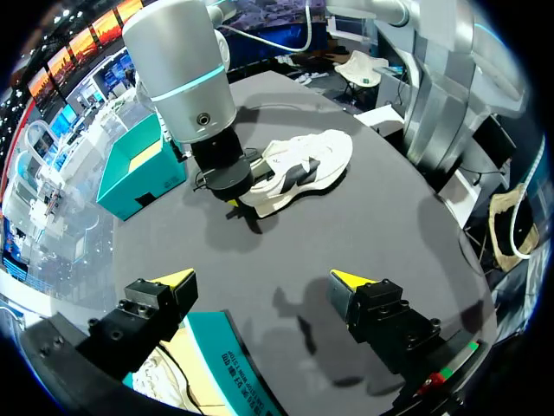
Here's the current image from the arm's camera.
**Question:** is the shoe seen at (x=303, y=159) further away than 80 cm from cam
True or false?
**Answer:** false

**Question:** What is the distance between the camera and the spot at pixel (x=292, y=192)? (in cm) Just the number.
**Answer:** 39.1

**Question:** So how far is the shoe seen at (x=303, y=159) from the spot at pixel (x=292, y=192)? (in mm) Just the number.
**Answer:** 76

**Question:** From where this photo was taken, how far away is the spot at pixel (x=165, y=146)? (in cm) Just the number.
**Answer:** 44.1

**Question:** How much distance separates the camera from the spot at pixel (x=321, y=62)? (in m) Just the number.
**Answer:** 2.670

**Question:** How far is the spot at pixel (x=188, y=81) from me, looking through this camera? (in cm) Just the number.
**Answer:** 13.9

